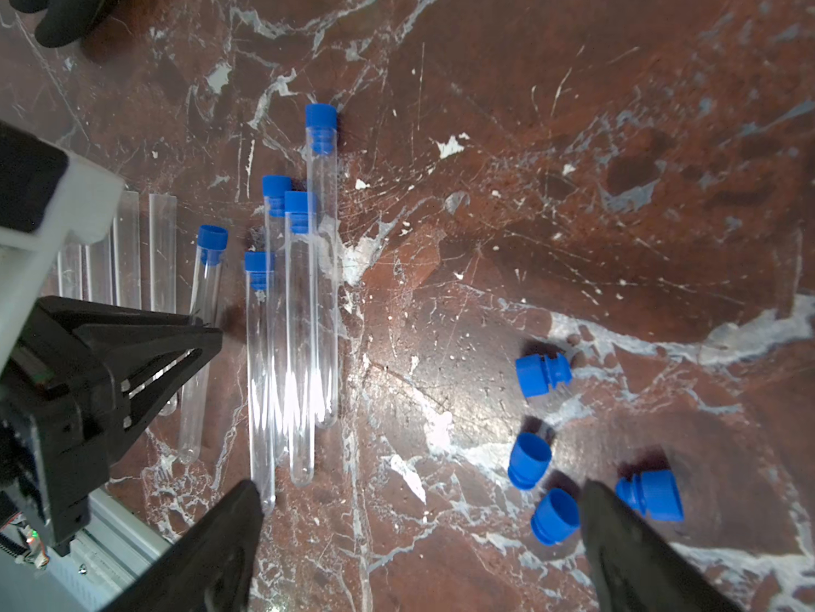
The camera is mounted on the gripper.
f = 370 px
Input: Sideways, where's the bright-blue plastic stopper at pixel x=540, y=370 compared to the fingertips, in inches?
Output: Right 1.9 inches
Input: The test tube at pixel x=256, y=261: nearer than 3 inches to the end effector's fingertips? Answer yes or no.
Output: No
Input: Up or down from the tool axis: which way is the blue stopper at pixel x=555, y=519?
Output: Down
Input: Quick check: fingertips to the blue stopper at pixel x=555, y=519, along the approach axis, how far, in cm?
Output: ~3.4 centimetres
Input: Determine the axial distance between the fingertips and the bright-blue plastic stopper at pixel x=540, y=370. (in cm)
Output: ~5.6 centimetres
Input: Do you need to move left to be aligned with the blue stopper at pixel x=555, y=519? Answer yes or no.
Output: No
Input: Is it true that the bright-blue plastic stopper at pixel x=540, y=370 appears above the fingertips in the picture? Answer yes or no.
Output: Yes
